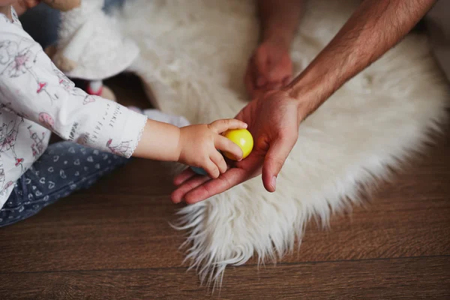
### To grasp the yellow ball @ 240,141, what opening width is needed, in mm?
38

